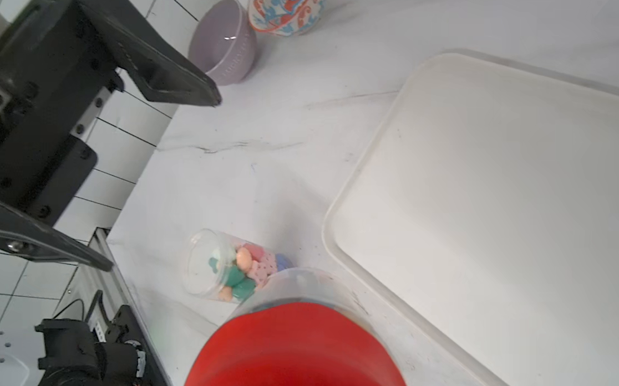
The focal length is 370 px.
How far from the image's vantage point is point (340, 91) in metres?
0.475

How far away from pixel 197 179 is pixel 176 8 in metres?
0.280

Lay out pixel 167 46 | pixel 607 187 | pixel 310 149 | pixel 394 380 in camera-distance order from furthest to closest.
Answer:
pixel 310 149
pixel 607 187
pixel 167 46
pixel 394 380

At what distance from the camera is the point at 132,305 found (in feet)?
1.923

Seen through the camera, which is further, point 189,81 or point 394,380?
point 189,81

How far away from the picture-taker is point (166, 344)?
1.693ft

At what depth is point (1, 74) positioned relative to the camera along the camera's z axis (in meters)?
0.180

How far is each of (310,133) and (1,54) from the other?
0.333 meters

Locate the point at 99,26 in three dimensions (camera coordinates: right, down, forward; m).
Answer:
(-0.112, -0.081, 0.205)

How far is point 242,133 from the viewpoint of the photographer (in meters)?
0.559

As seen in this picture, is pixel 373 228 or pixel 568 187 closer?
pixel 568 187

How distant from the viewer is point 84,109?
0.223 metres

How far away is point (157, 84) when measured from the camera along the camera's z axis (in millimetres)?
230

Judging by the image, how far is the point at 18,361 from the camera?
374mm

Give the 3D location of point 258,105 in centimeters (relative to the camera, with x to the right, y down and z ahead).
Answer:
(-7.7, -11.5, 55.7)

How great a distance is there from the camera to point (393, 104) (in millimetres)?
412

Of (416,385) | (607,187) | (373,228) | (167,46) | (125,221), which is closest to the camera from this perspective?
(167,46)

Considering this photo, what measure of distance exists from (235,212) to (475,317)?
1.074 feet

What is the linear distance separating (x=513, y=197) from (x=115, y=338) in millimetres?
589

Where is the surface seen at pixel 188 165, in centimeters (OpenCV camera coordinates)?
(-19.9, -3.9, 61.2)

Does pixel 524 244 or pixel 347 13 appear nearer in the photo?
pixel 524 244

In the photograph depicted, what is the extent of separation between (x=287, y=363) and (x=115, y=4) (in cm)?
19.8

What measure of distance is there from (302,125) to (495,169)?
240 millimetres
